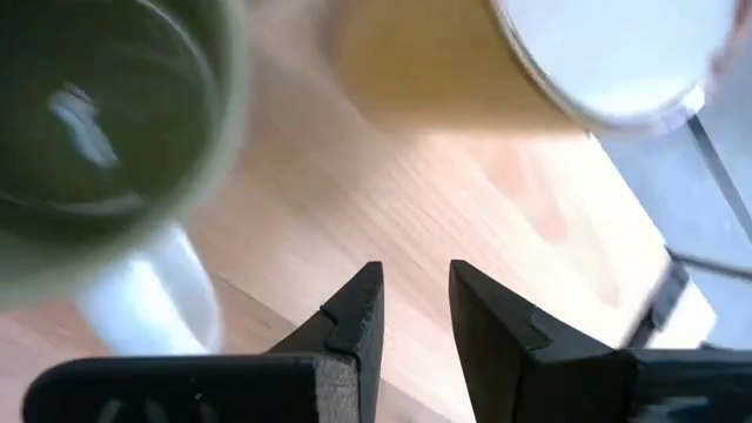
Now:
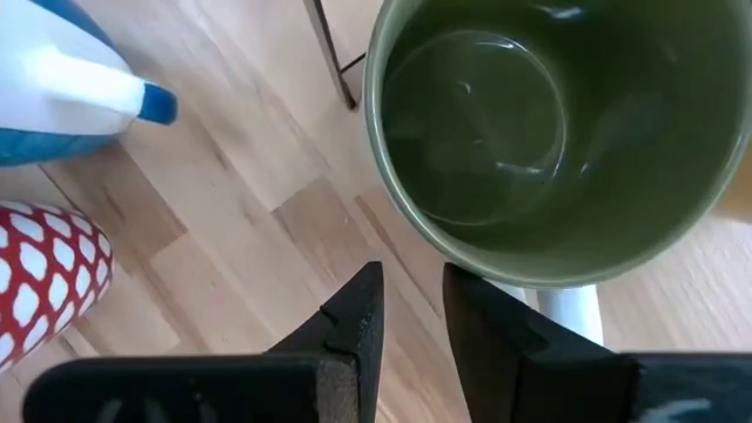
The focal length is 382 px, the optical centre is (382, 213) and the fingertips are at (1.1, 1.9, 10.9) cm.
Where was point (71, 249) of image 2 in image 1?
out of view
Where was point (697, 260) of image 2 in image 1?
[410, 176]
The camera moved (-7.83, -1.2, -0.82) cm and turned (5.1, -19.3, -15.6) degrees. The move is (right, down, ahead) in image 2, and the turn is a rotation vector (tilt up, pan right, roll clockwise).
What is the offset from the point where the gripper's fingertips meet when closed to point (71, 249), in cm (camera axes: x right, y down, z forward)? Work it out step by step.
Match in image 1: out of view, so can't triangulate
Estimated depth ≈ 18.0 cm
Right of the camera ≈ -14.9 cm
Down from the camera ≈ 1.7 cm
Offset = (right, down, depth) - fingertips = (-14.9, 1.7, 18.0) - (1.1, 1.9, 10.9) = (-16.0, -0.2, 7.1) cm
Between the fingers? no
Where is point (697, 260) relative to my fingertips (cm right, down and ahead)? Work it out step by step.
Match in image 1: (410, 176)
Lens distortion: small
With the camera's turn undone = (410, 176) rotated by (-5.1, 19.3, 15.6) degrees = (551, 236)
Parallax in x = 551 - 697 = -146 px
Pixels from centre = 551 - 382 = 169 px
Depth = (focal length · move right - pixels from centre · move ahead) / parallax = (382 · (-7.83) - 169 · (-0.82)) / (-146) = (-2991.06 - (-138.58)) / (-146) = -2852.48 / (-146) = 19.5 cm
Right of the camera ≈ 16.3 cm
Down from the camera ≈ 2.4 cm
Offset = (right, down, depth) - fingertips = (16.3, 2.4, 19.5) - (1.1, 1.9, 10.9) = (15.2, 0.5, 8.6) cm
Between the fingers? no
